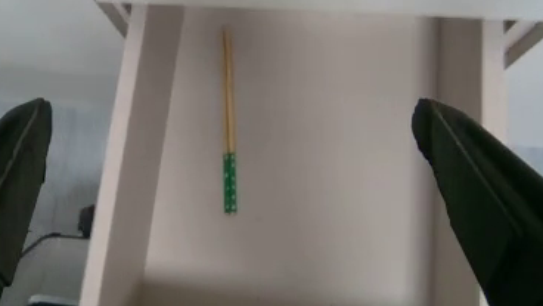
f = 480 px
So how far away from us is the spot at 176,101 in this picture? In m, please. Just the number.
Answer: 0.606
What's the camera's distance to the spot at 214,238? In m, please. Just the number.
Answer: 0.581
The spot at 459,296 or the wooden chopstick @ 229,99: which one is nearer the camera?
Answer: spot at 459,296
